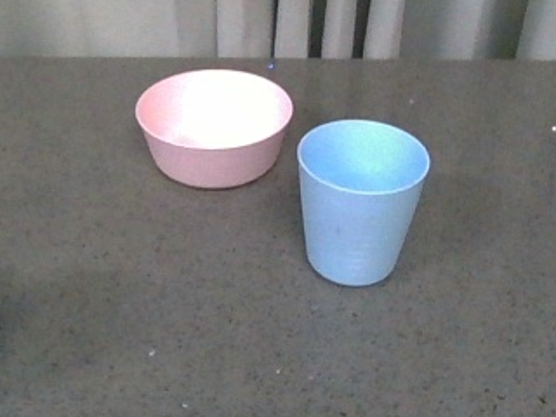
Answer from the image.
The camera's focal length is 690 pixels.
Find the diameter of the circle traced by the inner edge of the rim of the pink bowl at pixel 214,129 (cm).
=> 11.7 centimetres.
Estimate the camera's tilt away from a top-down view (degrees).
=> 54°.
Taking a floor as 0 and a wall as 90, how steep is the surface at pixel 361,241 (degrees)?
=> 82°.
